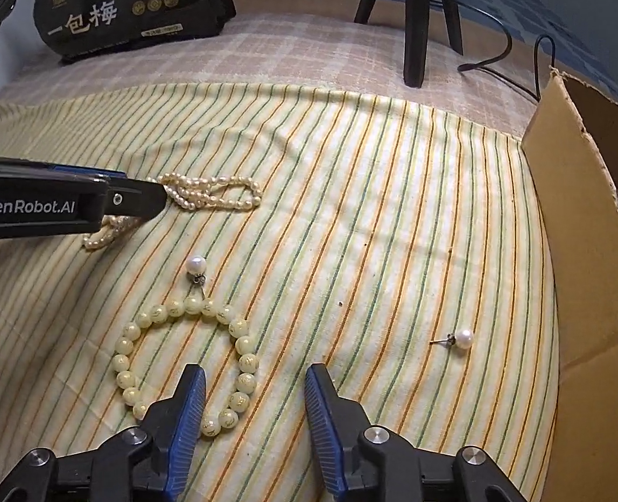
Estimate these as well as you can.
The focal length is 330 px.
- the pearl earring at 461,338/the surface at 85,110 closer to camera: pearl earring at 461,338
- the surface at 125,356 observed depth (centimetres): 11.7
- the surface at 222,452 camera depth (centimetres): 10.2
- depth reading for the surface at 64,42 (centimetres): 26.1
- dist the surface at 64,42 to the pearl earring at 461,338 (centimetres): 47.6
